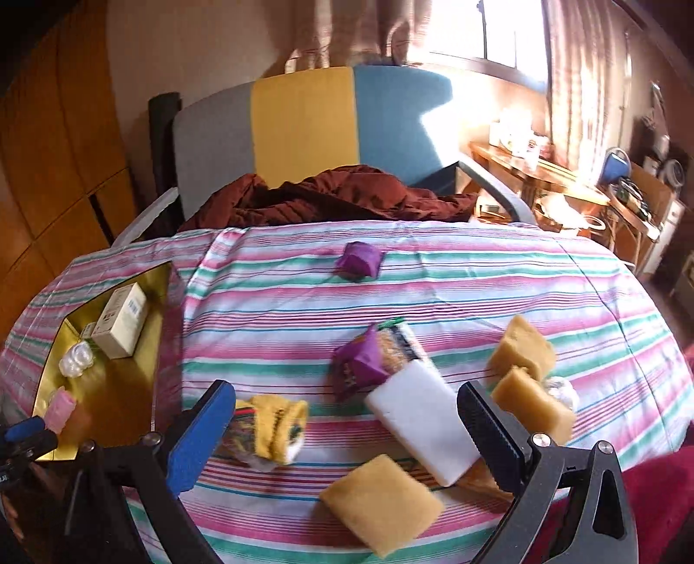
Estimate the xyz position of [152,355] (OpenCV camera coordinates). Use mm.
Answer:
(-246, 65, 269)

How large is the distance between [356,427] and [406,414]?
0.051 meters

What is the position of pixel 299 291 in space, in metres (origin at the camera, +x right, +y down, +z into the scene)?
(-0.059, -0.015, 0.336)

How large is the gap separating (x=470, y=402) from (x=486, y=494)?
14.4cm

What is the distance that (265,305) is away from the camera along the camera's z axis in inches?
12.62

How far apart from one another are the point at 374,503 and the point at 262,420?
0.316 feet

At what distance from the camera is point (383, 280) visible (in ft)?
1.141

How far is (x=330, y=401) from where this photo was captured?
0.230 meters

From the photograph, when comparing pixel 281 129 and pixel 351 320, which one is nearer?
pixel 351 320

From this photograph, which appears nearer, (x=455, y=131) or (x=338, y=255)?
(x=338, y=255)

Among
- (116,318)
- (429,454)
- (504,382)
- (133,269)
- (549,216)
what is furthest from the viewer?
(549,216)

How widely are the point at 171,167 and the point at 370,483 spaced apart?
128.6cm

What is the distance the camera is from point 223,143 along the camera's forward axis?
795 millimetres

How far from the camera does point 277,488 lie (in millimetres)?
170

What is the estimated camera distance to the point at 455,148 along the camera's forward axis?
0.811 metres

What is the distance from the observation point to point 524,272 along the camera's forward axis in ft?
1.126

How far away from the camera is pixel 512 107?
2.785ft
